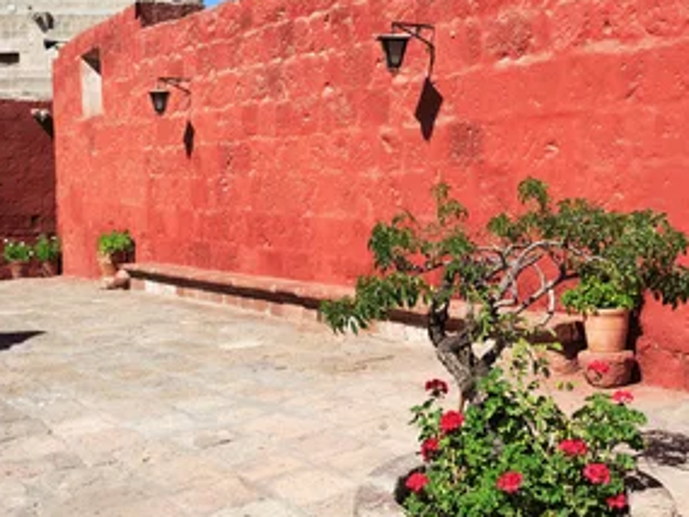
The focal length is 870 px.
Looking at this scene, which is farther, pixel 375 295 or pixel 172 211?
pixel 172 211

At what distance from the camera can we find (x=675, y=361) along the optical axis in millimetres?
5137

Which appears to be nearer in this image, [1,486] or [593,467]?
[593,467]

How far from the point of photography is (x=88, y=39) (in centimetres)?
1296

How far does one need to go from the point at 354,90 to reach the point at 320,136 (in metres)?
0.69

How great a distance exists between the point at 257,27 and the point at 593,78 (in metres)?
4.52

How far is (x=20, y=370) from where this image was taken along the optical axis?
6737 mm

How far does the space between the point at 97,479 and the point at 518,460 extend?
2252 millimetres

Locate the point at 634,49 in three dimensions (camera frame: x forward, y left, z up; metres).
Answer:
(5.16, -1.77, 1.28)

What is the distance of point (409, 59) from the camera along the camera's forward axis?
706 centimetres

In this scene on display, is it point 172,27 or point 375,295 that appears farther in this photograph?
point 172,27

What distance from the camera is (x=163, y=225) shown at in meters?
11.4

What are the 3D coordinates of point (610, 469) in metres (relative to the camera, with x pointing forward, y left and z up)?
(2.80, -0.87, -0.69)

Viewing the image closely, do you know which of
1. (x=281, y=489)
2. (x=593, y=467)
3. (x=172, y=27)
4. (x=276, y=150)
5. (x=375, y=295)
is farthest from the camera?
(x=172, y=27)

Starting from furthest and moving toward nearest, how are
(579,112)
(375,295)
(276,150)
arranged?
1. (276,150)
2. (579,112)
3. (375,295)

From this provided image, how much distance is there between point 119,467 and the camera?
431cm

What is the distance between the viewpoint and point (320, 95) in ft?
26.9

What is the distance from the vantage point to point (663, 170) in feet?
16.6

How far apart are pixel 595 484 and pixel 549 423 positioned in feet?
1.08

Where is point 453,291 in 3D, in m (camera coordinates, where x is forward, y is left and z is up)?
(3.25, -0.41, -0.12)

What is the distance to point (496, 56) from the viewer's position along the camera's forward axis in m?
6.18

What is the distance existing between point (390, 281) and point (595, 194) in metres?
2.78

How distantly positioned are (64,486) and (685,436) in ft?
9.73
